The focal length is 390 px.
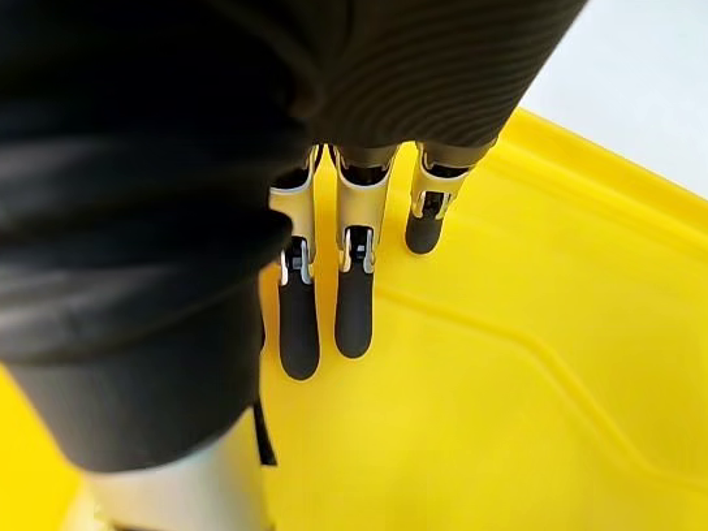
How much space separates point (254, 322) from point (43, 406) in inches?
1.20

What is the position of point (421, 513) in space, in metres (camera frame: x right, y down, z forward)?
(0.027, 0.100, 0.158)

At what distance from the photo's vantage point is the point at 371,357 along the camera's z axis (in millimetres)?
170

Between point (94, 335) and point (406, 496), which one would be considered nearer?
point (94, 335)

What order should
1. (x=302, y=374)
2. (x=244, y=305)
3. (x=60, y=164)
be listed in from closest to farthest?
(x=60, y=164) → (x=244, y=305) → (x=302, y=374)

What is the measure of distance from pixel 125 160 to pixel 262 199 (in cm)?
2.1

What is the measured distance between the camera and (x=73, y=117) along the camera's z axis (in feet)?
0.125

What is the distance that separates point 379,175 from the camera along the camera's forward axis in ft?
0.418

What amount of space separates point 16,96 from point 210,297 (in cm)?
2.9

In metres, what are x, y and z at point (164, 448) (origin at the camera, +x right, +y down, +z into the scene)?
(-0.028, 0.027, 0.055)

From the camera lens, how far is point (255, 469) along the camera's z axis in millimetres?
72

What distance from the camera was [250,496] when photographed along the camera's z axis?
0.069m

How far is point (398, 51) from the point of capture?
0.060 metres

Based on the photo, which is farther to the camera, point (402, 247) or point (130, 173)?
point (402, 247)

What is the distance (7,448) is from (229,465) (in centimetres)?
11.8

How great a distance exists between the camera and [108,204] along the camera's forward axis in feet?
0.136

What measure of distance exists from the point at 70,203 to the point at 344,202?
0.344 feet

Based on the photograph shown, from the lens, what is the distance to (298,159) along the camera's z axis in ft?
0.203

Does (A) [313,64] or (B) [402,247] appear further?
(B) [402,247]

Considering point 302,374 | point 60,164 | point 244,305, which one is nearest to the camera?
point 60,164

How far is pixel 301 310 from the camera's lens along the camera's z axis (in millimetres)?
143

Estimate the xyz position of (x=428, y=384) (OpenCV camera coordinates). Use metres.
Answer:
(0.033, 0.053, 0.174)

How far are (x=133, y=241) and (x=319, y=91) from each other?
0.113 ft
